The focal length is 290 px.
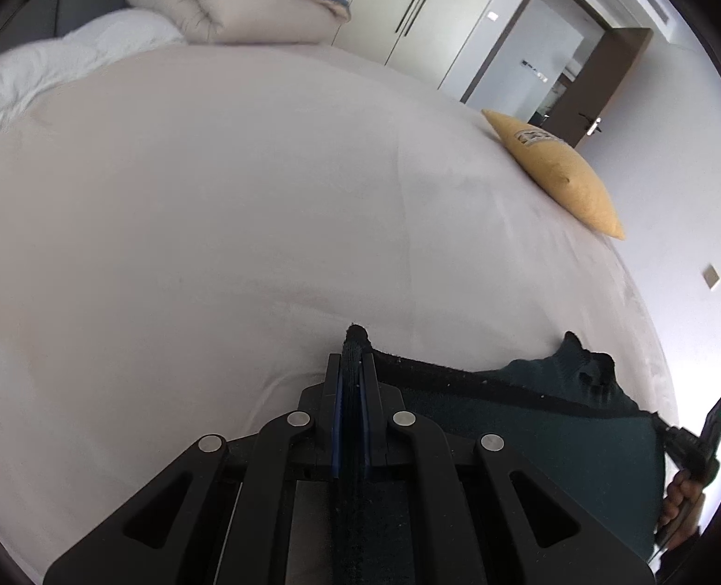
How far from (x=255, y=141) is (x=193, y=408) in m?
0.18

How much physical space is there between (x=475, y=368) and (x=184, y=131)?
9.97 inches

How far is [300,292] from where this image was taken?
0.13 metres

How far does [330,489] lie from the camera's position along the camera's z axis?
3.50 inches

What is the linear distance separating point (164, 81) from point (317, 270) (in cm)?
30.1

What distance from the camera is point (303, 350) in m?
0.12

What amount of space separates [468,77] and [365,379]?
2.37 m

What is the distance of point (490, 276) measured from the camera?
0.20m

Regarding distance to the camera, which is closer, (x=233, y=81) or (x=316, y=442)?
(x=316, y=442)

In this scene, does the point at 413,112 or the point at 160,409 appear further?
the point at 413,112

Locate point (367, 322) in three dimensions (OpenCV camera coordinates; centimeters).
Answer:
(0.3, 1.4, 13.6)

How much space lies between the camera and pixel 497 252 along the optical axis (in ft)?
0.76

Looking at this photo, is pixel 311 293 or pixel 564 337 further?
pixel 564 337

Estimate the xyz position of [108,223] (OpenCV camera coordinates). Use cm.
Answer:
(-12.7, -3.5, 10.2)

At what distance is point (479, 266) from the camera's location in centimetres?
20.6

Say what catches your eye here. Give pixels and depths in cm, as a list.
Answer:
- bed sheet (219,221): 13.2 cm

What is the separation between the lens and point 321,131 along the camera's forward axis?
231 mm

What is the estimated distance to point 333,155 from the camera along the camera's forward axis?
213mm
